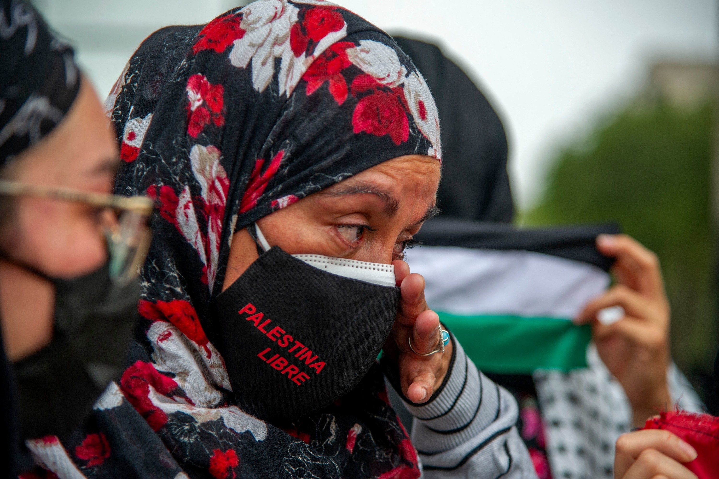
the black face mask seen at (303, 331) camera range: 49.5 cm
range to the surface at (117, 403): 46.0 cm
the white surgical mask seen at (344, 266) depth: 51.0 cm
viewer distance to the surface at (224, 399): 51.2 cm
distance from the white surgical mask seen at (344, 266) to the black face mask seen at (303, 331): 4.8 cm
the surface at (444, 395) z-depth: 58.9 cm
